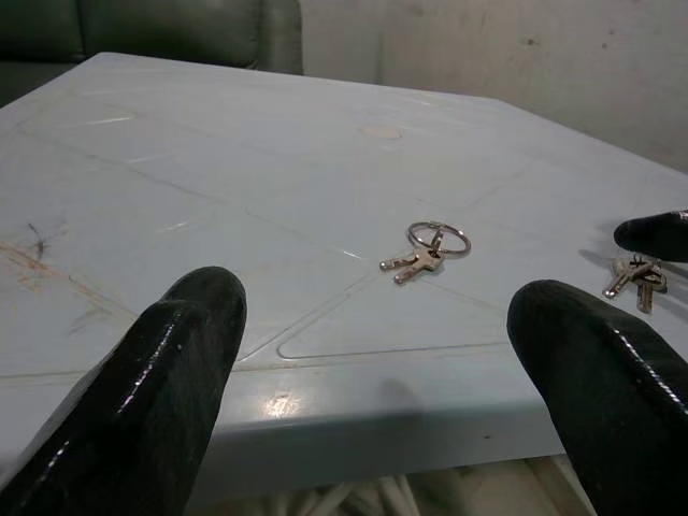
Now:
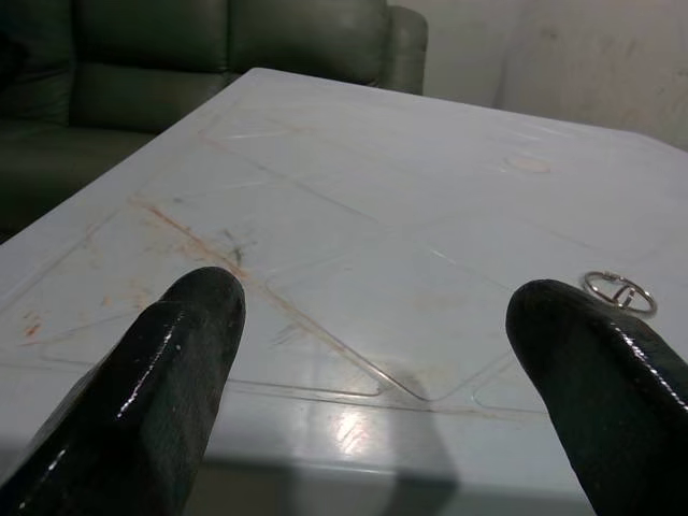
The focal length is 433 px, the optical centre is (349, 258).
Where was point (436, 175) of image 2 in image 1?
[286, 149]
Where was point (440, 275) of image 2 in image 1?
[267, 243]
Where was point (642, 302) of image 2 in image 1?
[456, 243]
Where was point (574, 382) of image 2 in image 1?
on the gripper
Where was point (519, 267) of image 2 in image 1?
[351, 226]
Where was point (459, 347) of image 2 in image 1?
[273, 308]
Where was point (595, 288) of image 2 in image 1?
[419, 239]
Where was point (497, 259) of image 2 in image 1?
[329, 222]
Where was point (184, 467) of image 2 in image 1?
on the gripper
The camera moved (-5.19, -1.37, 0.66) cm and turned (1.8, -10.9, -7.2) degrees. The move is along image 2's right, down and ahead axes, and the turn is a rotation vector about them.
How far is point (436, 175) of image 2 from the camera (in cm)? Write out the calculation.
Same point in image 1: (286, 149)
Lens distortion: small
Corrected for the turn = (286, 149) rotated by (-1.8, 10.9, 7.2) degrees = (382, 162)
Disparity in x = 382 - 436 = -54 px
Pixels from centre = 382 - 349 = 33 px
Depth = (focal length * move right - pixels from centre * move ahead) / disparity = (433 * (-5.19) - 33 * 0.66) / (-54) = (-2247.27 - 21.78) / (-54) = -2269.05 / (-54) = 42.0 cm
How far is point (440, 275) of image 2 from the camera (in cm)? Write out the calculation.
Same point in image 1: (267, 243)
Lens distortion: small
Corrected for the turn = (267, 243) rotated by (-1.8, 10.9, 7.2) degrees = (352, 252)
Disparity in x = 352 - 440 = -88 px
Pixels from centre = 352 - 349 = 3 px
Depth = (focal length * move right - pixels from centre * move ahead) / disparity = (433 * (-5.19) - 3 * 0.66) / (-88) = (-2247.27 - 1.98) / (-88) = -2249.25 / (-88) = 25.6 cm
